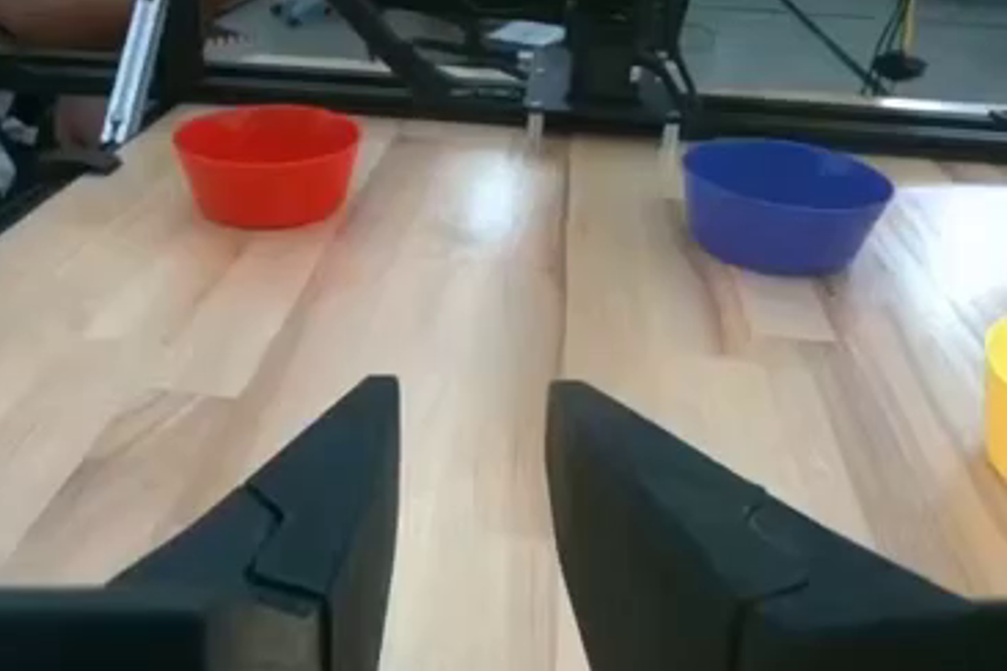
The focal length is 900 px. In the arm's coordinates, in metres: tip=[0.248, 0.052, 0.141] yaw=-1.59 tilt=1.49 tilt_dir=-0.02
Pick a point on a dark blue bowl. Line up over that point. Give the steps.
Dark blue bowl: at (758, 207)
Going straight down, the gripper lands: below the picture
Error right in the picture ≈ 0.181 m
Error up in the picture ≈ 0.356 m
Picture right, in the arm's axes = (cos(yaw), sin(yaw)) = (cos(-1.59), sin(-1.59)) = (-0.019, -1.000)
Picture up, in the arm's axes = (-sin(yaw), cos(yaw)) = (1.000, -0.019)
Move = error right * picture right + error up * picture up = 0.181 * (-0.019, -1.000) + 0.356 * (1.000, -0.019) = (0.353, -0.188) m
Goal = tip + move = (0.248, 0.052) + (0.353, -0.188) = (0.601, -0.136) m
Distance to move = sqrt(0.353^2 + (-0.188)^2) = 0.400 m
Lined up before the move (within 0.02 m)? 0.400 >= 0.02, so no
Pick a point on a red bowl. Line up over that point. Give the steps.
Red bowl: at (287, 185)
Going straight down, the gripper lands: below the picture
Error right in the picture ≈ -0.079 m
Error up in the picture ≈ 0.403 m
Picture right, in the arm's axes = (cos(yaw), sin(yaw)) = (cos(-1.59), sin(-1.59)) = (-0.019, -1.000)
Picture up, in the arm's axes = (-sin(yaw), cos(yaw)) = (1.000, -0.019)
Move = error right * picture right + error up * picture up = -0.079 * (-0.019, -1.000) + 0.403 * (1.000, -0.019) = (0.405, 0.071) m
Goal = tip + move = (0.248, 0.052) + (0.405, 0.071) = (0.653, 0.123) m
Distance to move = sqrt(0.405^2 + 0.071^2) = 0.411 m
Lined up before the move (within 0.02 m)? 0.411 >= 0.02, so no
